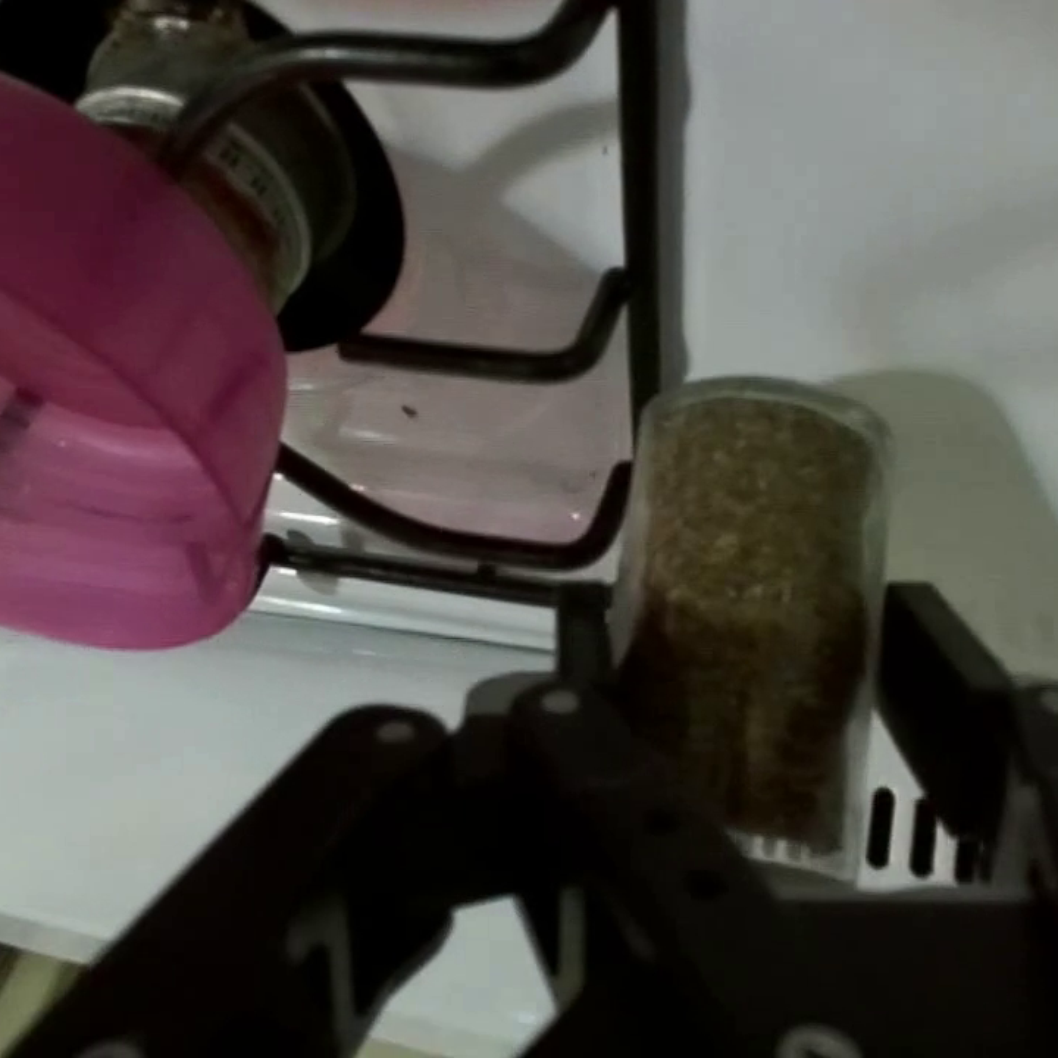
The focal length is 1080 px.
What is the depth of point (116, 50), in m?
0.23
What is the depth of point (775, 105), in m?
0.18
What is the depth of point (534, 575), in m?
0.31
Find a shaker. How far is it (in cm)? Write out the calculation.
Pixel: (751, 587)
Endpoints: (608, 613), (879, 632)
Span in the image = √((879 − 608)² + (632 − 613)²) = 272 px
Real span ≈ 3.7 cm
Depth = focal length × real span / span in the image = 1080 × 3.7 / 272 = 14.7 cm
